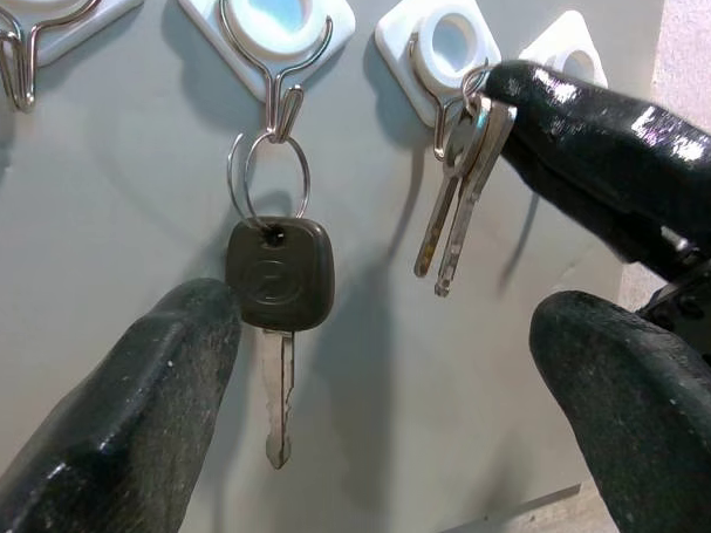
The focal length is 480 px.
Prompt: Does the spot at pixel <87, 136> sit beyond the 20 centimetres mark from the camera? Return a boolean.
Response: False

Prompt: Which is nearer to the camera, would you say: the spot at pixel <706, 52> or the spot at pixel <141, 101>?
Response: The spot at pixel <141, 101>

Prompt: Depth of the spot at pixel <391, 458> from the viewer, in cm?
Response: Approx. 18.2 centimetres

